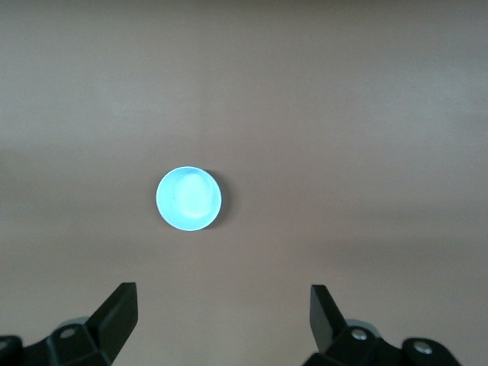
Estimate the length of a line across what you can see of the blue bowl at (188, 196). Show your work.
True size ~ 12.1 cm
Edge pixels: (159, 183), (218, 213)
Apparent size = sqrt((218 - 159)**2 + (213 - 183)**2) = 66 px
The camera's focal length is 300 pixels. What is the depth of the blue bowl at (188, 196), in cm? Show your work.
Depth = focal length * true size / apparent size = 300 * 12.1 / 66 = 55.0 cm
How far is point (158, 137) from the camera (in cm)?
56.8
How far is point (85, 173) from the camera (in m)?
0.588
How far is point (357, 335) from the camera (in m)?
0.103
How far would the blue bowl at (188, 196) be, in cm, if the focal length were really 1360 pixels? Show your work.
Depth = focal length * true size / apparent size = 1360 * 12.1 / 66 = 249.3 cm
